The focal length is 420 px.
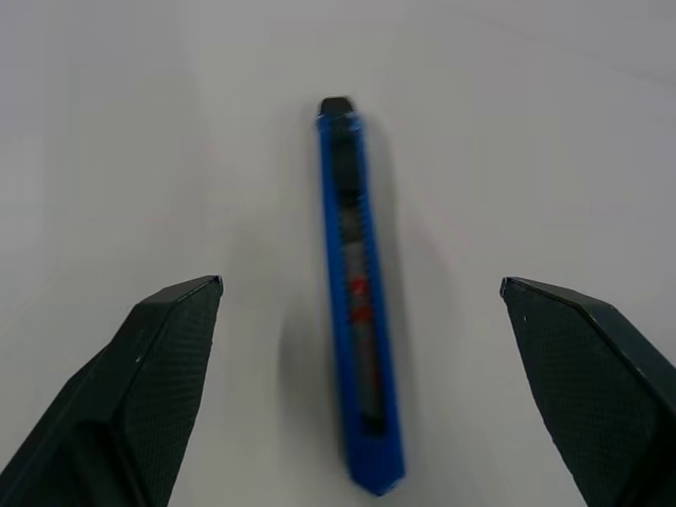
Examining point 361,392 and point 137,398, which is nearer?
point 137,398

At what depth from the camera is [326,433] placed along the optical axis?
11.7 centimetres

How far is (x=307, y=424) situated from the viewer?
118 mm

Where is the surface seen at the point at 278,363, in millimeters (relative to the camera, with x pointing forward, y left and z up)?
(124, 18, -32)

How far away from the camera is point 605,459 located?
0.065 m

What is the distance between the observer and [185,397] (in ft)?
0.261

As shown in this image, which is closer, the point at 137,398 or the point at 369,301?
the point at 137,398

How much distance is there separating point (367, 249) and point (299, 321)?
3.1cm

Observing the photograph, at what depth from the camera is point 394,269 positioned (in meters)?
0.140

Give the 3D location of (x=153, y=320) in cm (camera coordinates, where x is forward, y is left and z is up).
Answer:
(7.0, 3.1, -1.1)

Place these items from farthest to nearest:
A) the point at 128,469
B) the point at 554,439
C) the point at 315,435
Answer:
the point at 315,435, the point at 554,439, the point at 128,469

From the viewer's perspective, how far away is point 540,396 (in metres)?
0.087

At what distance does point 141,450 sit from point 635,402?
7.5cm

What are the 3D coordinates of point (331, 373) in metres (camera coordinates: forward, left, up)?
(0.124, 0.002, -0.035)

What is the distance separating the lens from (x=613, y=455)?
0.063 meters

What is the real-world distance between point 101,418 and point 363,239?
0.306 feet

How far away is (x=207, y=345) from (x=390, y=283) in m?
0.066

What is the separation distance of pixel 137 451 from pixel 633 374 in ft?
0.249

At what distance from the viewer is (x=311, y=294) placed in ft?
0.436

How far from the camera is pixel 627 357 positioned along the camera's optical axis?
0.206 ft

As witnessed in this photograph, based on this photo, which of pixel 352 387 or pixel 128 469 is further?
pixel 352 387

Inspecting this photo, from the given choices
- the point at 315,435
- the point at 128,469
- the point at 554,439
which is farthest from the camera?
the point at 315,435

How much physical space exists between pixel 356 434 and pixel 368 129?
10.9 cm
